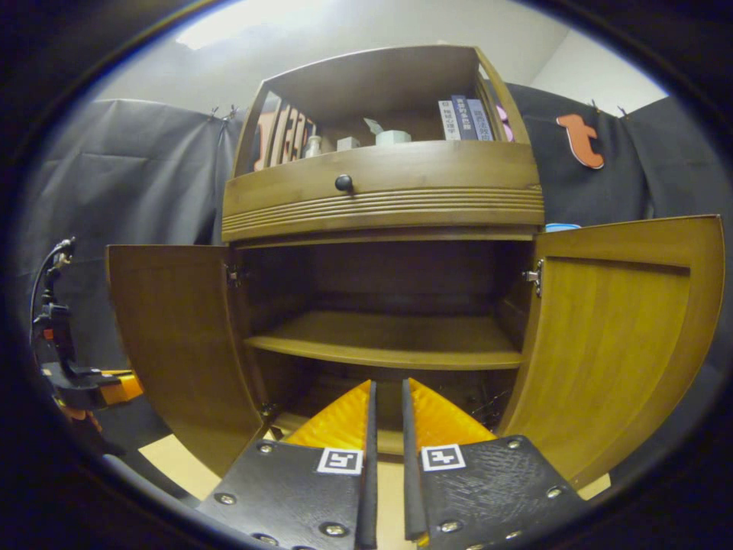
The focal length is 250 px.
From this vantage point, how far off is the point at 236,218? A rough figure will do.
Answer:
The depth is 39 cm.
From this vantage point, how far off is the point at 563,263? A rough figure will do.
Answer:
The depth is 21 cm.
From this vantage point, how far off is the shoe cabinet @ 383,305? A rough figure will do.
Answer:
The depth is 68 cm.
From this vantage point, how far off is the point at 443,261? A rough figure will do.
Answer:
The depth is 63 cm.
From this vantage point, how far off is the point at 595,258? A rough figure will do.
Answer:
The depth is 15 cm.
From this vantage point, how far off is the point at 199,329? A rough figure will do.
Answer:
The depth is 35 cm.
